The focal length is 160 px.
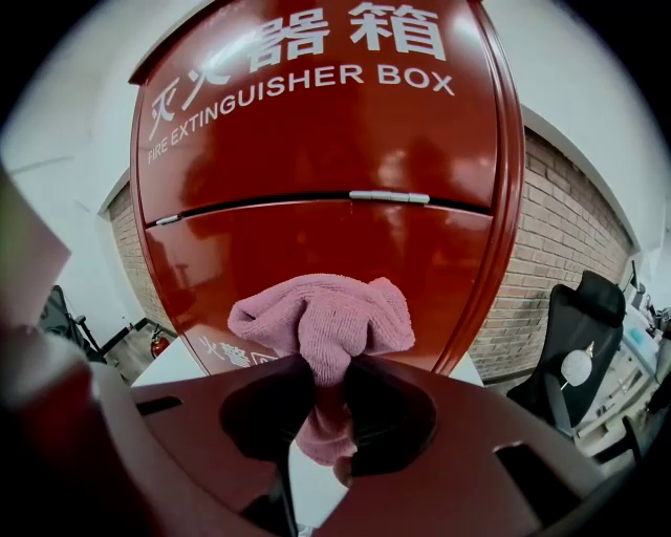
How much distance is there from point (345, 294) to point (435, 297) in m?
0.053

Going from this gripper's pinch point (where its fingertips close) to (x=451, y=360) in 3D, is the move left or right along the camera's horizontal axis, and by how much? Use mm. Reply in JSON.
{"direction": "right", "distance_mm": 98}

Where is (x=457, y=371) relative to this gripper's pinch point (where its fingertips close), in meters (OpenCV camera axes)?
(0.277, 0.160, 0.155)

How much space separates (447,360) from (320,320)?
105 millimetres

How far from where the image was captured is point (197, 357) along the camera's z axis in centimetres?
16.5

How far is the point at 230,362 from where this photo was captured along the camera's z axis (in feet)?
0.487

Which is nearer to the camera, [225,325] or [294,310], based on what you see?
[294,310]

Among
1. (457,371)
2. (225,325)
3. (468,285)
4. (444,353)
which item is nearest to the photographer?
(468,285)

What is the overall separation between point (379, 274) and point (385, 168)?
0.062 meters

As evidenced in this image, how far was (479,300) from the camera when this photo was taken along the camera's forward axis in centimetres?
7.8

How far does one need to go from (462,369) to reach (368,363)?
0.366 metres

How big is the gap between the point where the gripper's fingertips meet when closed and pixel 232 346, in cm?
9.8

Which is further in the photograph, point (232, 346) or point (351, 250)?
point (232, 346)

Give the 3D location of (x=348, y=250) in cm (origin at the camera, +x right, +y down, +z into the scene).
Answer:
(0.9, -1.5, 9.8)

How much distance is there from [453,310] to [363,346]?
0.060 m

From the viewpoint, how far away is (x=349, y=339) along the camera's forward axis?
3.12 inches

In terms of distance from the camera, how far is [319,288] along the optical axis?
0.086 meters

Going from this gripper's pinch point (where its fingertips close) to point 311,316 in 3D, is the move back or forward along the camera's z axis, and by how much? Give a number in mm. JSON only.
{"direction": "back", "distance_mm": 25}

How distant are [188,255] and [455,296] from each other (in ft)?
0.683

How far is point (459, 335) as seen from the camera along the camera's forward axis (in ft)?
0.291

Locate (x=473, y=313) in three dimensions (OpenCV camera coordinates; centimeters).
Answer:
(9.0, 2.5, 8.1)

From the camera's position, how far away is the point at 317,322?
81mm

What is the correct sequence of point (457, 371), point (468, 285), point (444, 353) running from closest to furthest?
point (468, 285), point (444, 353), point (457, 371)

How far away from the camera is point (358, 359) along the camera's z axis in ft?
0.270

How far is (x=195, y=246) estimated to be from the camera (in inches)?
4.17

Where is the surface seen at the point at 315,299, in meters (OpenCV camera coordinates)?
(-0.010, 0.014, 0.084)
